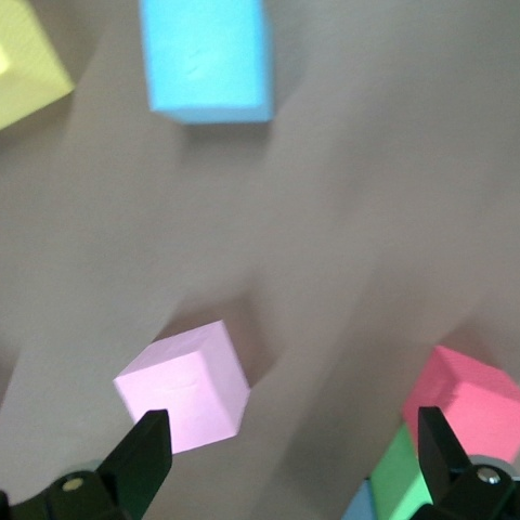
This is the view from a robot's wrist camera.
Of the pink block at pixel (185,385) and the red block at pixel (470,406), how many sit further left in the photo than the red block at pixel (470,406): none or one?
one
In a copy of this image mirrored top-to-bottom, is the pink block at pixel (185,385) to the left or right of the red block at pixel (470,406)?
left
